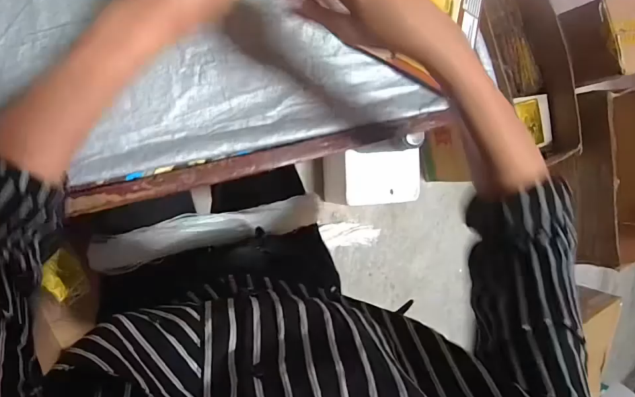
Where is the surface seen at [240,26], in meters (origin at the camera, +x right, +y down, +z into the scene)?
(-0.076, -0.186, 0.409)

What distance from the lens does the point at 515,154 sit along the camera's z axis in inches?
12.41

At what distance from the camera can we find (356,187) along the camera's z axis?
105.6 centimetres

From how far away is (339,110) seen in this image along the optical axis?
44.6cm

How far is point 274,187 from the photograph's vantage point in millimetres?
641

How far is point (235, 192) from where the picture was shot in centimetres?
63.9

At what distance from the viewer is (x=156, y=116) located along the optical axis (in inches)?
15.08

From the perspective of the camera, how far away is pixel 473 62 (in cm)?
28.7

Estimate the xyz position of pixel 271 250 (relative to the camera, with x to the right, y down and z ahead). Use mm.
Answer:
(-56, 63, 496)

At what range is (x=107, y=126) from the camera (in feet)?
1.20

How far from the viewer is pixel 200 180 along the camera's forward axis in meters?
0.39

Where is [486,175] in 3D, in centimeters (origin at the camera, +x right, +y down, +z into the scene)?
(15.3, -1.7, 34.2)
